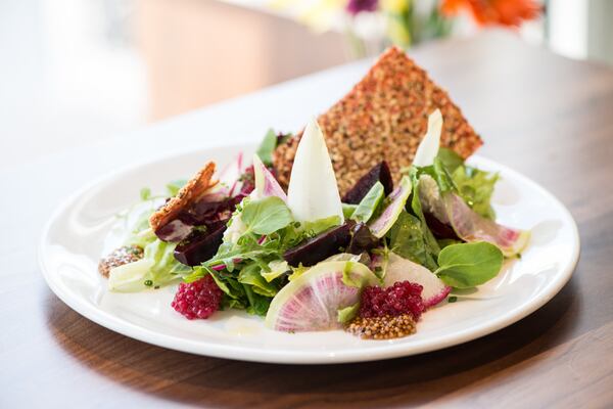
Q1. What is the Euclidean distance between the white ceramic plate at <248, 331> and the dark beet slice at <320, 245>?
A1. 2.1 inches

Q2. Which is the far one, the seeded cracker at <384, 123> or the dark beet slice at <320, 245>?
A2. the seeded cracker

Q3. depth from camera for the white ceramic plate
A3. 24.4 inches

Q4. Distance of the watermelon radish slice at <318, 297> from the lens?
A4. 24.5 inches

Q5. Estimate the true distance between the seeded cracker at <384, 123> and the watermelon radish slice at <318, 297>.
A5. 6.6 inches

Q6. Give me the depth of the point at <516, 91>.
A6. 39.2 inches

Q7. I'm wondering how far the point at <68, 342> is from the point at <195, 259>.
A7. 2.9 inches

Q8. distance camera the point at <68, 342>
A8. 24.7 inches

